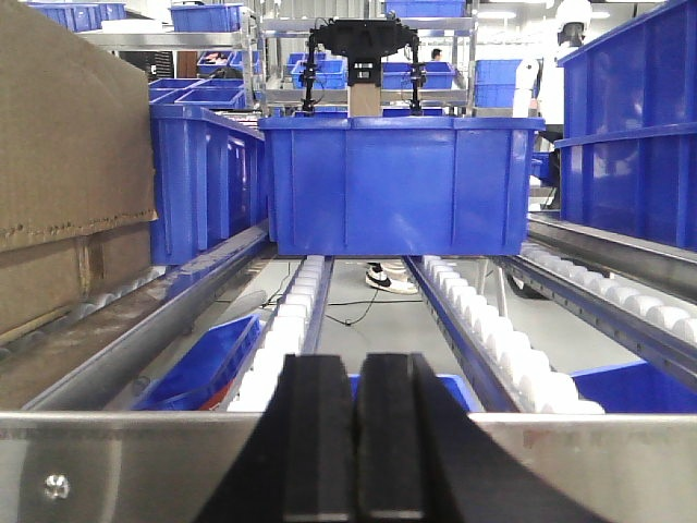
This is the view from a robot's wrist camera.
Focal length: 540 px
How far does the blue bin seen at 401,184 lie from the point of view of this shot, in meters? 0.671 meters.
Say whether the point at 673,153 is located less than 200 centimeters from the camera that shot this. Yes.
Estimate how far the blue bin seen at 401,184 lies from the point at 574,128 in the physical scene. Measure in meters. 0.398 meters.
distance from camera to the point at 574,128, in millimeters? 895 millimeters.
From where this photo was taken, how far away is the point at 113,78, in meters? 0.459 meters.
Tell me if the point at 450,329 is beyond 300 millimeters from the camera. Yes.
